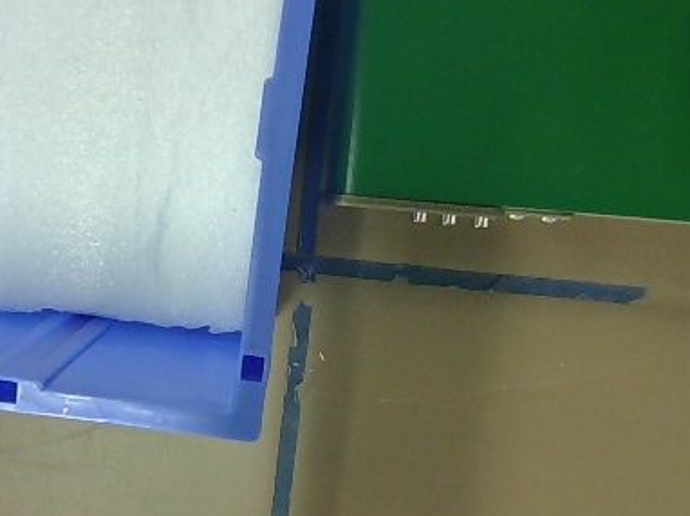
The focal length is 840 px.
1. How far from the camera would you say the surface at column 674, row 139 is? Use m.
0.385 meters
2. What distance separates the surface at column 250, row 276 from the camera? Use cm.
31.4 centimeters
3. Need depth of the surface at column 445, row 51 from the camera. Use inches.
14.7 inches
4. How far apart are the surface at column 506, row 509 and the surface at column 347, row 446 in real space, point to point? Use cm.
9.7 centimeters
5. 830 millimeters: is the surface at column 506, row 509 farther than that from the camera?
Nope
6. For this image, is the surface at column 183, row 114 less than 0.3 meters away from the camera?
Nope
